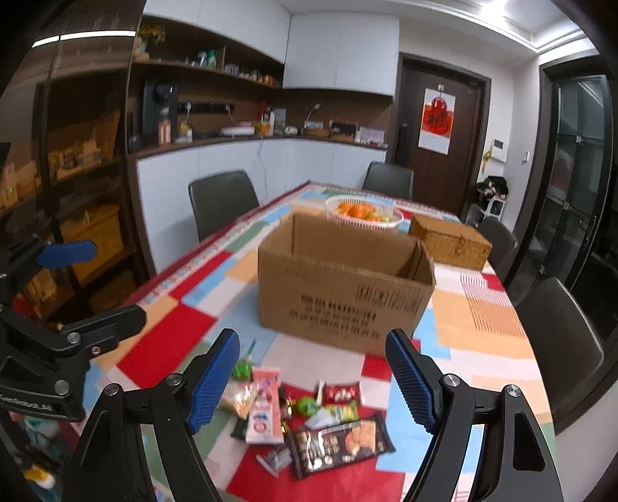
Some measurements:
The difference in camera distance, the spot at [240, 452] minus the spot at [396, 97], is -152.7 cm.
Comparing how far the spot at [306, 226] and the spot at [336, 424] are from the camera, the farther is the spot at [306, 226].
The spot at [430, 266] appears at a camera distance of 30.0 cm.
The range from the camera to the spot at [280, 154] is 192.7 cm.
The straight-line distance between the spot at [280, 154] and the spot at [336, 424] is 207.9 cm.
